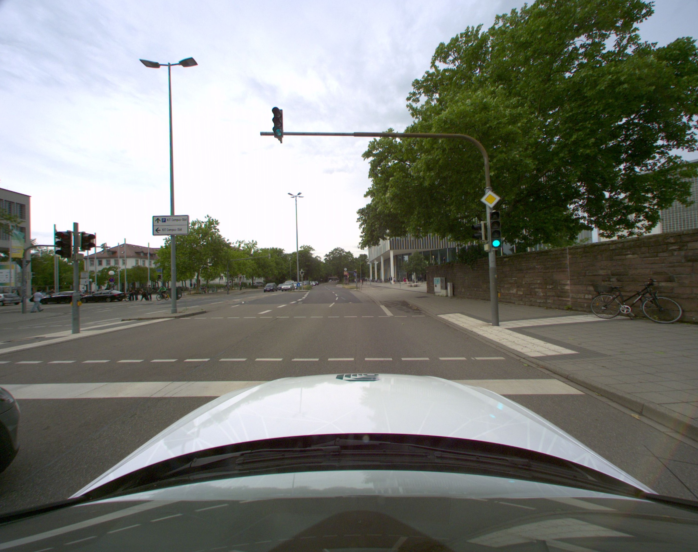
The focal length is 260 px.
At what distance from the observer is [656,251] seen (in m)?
6.92

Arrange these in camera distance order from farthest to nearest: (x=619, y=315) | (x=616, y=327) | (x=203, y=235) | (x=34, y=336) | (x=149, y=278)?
1. (x=149, y=278)
2. (x=203, y=235)
3. (x=34, y=336)
4. (x=619, y=315)
5. (x=616, y=327)

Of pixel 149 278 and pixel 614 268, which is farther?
pixel 149 278

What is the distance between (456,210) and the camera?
37.6ft

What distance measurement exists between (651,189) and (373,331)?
16.2m

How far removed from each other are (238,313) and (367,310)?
20.9ft

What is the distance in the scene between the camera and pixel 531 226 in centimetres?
1280

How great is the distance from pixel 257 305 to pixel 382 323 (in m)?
10.8

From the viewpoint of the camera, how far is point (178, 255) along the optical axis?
3823 centimetres

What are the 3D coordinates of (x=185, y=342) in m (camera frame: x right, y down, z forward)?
(-4.26, 1.69, 6.62)

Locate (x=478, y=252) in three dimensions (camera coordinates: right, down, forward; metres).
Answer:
(27.21, -4.71, 56.99)

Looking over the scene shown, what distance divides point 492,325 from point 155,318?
13.1 meters

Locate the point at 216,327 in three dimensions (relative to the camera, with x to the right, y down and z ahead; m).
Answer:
(-4.54, 1.74, 8.62)

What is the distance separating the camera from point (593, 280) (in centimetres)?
855

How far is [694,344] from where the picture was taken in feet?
15.6

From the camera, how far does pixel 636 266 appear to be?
290 inches

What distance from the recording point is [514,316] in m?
9.02

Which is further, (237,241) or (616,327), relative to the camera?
(237,241)

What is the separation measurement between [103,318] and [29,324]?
9.78 ft

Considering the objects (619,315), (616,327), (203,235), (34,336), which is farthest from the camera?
(203,235)

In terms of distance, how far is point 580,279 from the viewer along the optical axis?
899 centimetres

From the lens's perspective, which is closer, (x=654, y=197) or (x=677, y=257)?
(x=677, y=257)

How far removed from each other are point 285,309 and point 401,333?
28.2 feet
